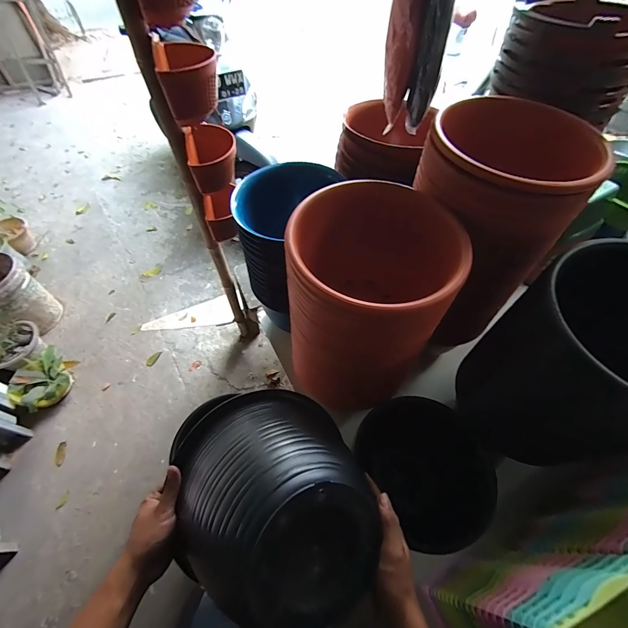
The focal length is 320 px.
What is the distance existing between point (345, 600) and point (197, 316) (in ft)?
5.018

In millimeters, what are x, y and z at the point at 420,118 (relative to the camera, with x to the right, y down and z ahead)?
(200, -366, 599)

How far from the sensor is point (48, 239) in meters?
2.053

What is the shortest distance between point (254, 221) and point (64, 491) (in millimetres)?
1258

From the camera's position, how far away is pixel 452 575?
2.078 ft

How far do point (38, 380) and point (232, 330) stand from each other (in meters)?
0.838

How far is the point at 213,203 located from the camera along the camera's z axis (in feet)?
3.350

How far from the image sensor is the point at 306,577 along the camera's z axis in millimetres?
345

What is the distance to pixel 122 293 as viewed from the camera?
5.832 feet

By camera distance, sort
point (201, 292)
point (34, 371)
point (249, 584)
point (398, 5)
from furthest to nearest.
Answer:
point (201, 292) → point (34, 371) → point (398, 5) → point (249, 584)

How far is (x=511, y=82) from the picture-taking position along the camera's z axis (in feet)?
2.307

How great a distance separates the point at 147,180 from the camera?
2338 millimetres

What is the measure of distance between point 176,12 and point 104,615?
94.5cm

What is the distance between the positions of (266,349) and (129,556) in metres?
1.186

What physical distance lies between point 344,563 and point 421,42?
75.6cm

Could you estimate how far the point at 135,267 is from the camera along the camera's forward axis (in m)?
1.889

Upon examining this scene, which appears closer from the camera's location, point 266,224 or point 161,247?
point 266,224

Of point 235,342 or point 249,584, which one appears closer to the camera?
point 249,584

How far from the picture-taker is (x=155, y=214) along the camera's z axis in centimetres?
215.5

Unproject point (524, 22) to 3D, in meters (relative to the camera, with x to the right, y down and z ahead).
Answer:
(0.419, -0.582, 0.638)

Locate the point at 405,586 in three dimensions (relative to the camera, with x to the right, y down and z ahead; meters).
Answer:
(0.102, 0.305, 0.358)

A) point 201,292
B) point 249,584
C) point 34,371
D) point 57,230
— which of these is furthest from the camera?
point 57,230

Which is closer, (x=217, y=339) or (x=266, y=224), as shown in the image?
(x=266, y=224)
